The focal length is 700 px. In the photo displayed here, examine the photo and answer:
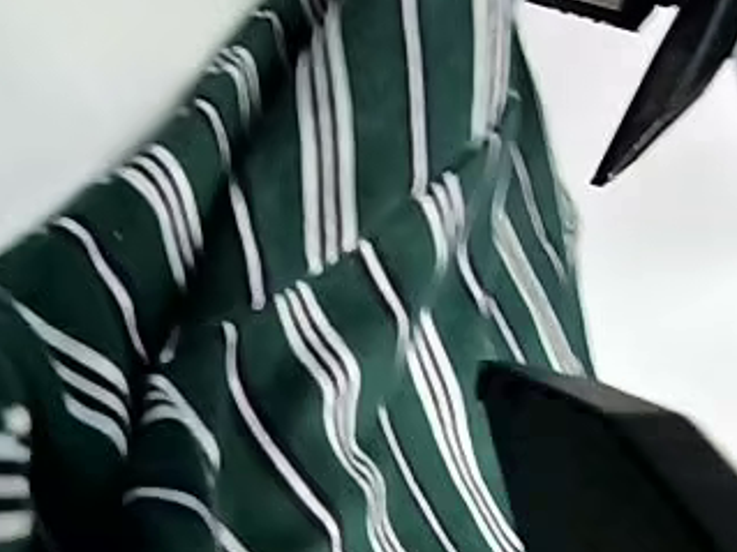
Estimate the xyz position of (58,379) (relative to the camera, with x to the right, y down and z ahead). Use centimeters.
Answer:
(-4.6, 1.5, 9.8)

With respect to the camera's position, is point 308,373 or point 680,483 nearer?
point 680,483

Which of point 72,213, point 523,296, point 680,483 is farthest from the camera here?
point 523,296

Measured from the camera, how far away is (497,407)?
0.095 meters

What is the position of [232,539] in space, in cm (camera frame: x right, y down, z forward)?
(-2.5, 4.9, 12.7)

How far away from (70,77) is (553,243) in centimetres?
20.0

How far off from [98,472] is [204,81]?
3.36 inches

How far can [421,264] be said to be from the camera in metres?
0.171

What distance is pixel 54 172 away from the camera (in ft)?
0.380

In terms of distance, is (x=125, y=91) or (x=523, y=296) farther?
(x=523, y=296)

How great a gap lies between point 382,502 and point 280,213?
7.4cm

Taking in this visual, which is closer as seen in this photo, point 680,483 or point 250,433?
point 680,483

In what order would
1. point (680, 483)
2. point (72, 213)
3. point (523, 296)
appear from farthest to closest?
point (523, 296) → point (72, 213) → point (680, 483)

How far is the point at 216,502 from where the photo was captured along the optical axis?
0.368ft

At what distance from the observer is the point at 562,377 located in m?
0.088

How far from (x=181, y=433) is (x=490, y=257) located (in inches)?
5.26

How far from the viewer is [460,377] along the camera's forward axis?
0.623 feet

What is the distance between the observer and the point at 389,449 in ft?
0.566

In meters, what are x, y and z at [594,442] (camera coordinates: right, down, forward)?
(0.023, 0.017, 0.076)

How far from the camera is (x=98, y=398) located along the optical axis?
108 millimetres

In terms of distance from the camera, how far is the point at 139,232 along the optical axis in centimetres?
11.9

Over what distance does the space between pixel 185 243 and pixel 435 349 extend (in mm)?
82

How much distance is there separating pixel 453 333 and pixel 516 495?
4.40 inches
